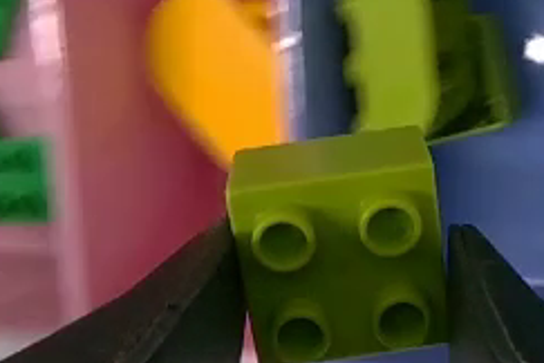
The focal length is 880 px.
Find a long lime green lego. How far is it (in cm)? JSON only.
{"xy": [332, 213], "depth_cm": 13.2}
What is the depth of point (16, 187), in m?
0.317
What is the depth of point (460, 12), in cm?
23.4
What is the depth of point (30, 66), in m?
0.332
